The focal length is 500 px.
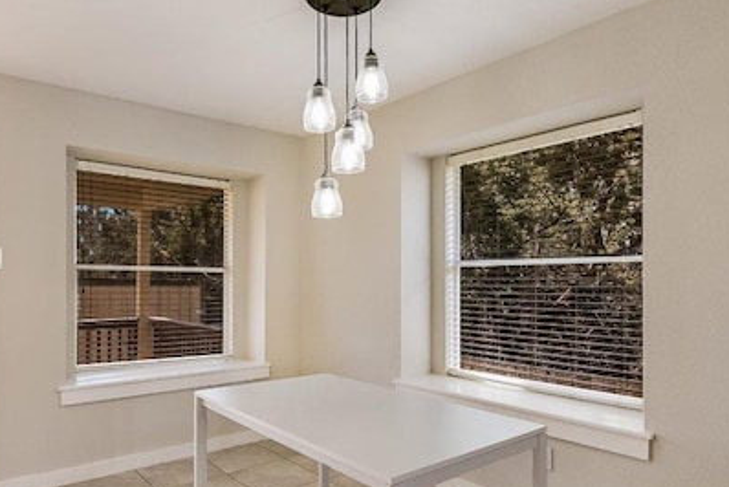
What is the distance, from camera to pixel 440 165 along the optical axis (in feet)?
11.3

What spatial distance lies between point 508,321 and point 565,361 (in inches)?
15.7

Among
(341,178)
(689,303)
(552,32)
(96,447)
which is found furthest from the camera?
(341,178)

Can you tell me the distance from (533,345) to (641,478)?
0.85m

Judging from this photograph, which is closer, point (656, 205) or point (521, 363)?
point (656, 205)

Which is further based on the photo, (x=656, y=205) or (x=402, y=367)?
(x=402, y=367)

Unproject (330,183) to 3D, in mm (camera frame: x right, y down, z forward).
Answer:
(-141, -224, 2000)

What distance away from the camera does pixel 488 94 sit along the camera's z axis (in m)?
2.86

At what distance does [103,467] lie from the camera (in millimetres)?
3002

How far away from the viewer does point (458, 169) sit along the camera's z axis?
3.37 m

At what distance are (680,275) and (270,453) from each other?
278 cm

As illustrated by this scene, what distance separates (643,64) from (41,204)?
321 cm

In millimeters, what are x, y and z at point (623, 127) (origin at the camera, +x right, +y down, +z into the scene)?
(1222, -538, 2567)

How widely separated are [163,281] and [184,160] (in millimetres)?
905

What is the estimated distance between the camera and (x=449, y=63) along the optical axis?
112 inches

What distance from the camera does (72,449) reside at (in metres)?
2.90

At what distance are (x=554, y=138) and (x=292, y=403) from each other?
1.95m

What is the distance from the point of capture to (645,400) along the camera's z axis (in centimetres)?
222

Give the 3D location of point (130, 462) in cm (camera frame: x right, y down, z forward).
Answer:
(-156, 146, 312)

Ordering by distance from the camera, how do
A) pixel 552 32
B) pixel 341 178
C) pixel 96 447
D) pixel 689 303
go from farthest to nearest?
pixel 341 178
pixel 96 447
pixel 552 32
pixel 689 303

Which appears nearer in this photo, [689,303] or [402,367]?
[689,303]

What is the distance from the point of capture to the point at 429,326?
339 centimetres

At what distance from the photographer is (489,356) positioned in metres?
3.09
